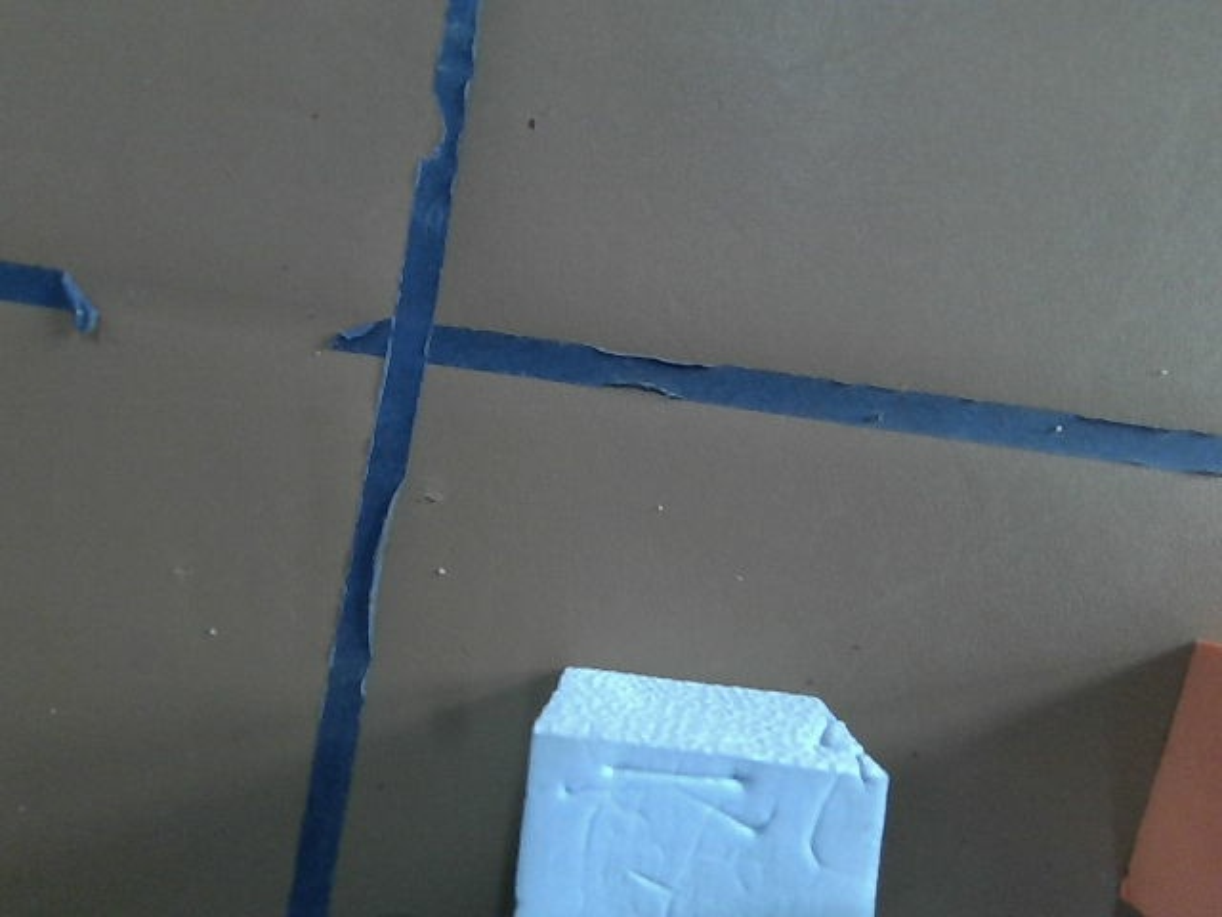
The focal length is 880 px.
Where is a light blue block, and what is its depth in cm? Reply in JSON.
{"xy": [684, 797], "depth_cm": 14.3}
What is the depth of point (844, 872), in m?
0.141
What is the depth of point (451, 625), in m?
0.210
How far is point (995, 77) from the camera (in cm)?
21.2
